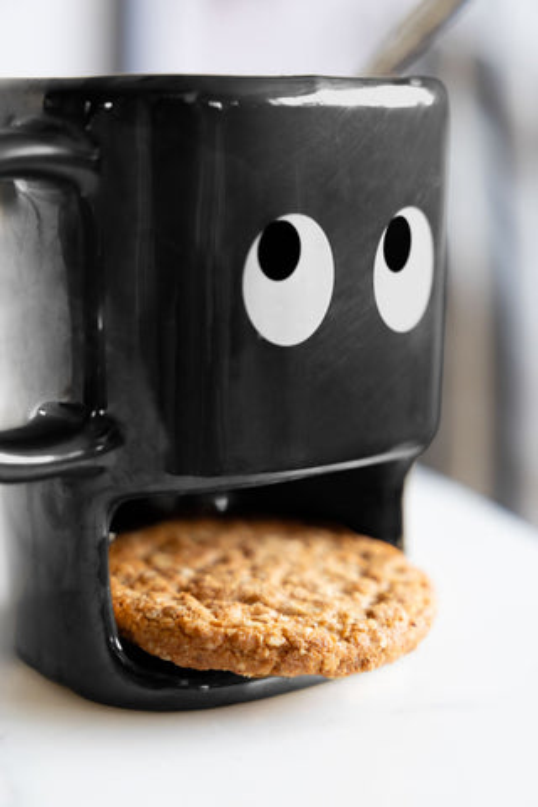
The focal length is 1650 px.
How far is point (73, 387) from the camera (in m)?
0.327
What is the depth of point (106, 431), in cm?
32.3
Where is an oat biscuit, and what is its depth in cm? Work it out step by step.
Pixel: (268, 596)
Opposite edges: (113, 582), (432, 609)
Apparent span = sqrt((432 - 113)^2 + (609 - 582)^2) = 320 px
Physical span ≈ 6.6 cm
Distance from the camera = focal length * physical span / apparent span = 1650 * 6.6 / 320 = 34.0 cm
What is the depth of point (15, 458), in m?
0.318
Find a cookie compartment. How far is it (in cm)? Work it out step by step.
Pixel: (261, 500)
Opposite edges: (113, 627), (406, 463)
Apparent span = sqrt((406 - 113)^2 + (627 - 463)^2) = 336 px
Physical span ≈ 7.9 cm
Distance from the camera = focal length * physical span / apparent span = 1650 * 7.9 / 336 = 38.8 cm
